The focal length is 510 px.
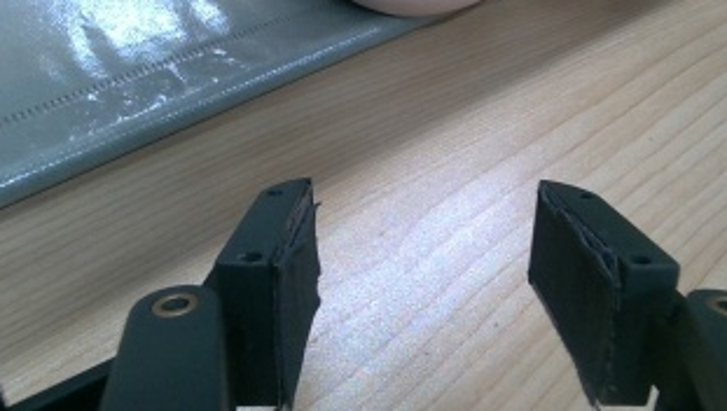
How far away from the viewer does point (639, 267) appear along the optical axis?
0.072 m

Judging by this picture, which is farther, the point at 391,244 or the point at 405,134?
the point at 405,134

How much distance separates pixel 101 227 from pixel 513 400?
5.02 inches

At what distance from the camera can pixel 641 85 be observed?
0.698 feet

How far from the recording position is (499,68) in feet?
0.680

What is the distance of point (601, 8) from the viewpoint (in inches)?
9.40

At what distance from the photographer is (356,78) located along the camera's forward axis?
7.68 inches

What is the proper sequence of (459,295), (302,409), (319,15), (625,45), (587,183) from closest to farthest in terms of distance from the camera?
(302,409)
(459,295)
(587,183)
(319,15)
(625,45)

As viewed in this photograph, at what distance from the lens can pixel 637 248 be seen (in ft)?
0.253

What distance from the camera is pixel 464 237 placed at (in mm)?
163

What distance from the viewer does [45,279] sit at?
0.464ft

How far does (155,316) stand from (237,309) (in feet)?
0.038

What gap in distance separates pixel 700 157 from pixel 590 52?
2.53 inches

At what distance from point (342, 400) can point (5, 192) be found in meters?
0.112

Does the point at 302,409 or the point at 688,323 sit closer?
the point at 688,323

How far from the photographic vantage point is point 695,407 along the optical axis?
64 millimetres

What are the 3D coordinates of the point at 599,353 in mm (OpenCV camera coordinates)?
(39, 24, 79)

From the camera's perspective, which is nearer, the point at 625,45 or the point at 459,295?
the point at 459,295

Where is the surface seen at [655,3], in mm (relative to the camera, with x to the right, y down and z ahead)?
(145, -100, 247)

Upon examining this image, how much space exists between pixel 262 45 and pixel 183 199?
0.227 feet

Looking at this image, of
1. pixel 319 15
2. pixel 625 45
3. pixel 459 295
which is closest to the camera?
pixel 459 295

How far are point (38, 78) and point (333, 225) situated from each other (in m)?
0.109

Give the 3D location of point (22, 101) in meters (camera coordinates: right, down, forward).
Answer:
(-0.108, -0.033, 0.168)
